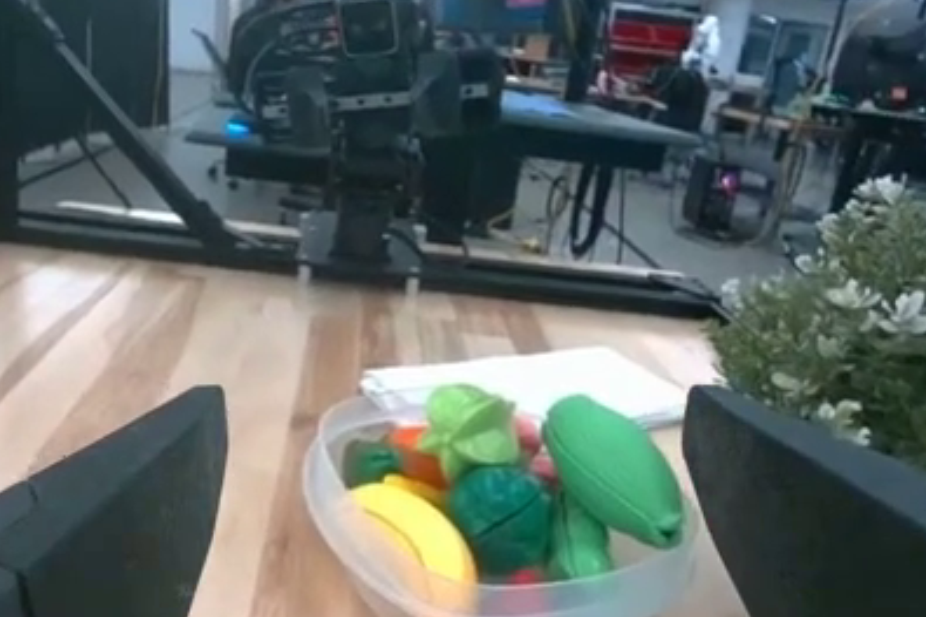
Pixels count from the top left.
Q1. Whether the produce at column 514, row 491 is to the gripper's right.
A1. Yes.

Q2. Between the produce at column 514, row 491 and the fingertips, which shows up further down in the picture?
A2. The produce at column 514, row 491.

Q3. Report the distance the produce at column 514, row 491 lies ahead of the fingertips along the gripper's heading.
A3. About 0.197 m.

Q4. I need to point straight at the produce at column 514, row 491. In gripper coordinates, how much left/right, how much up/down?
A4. Right: 0.048 m / down: 0.153 m.

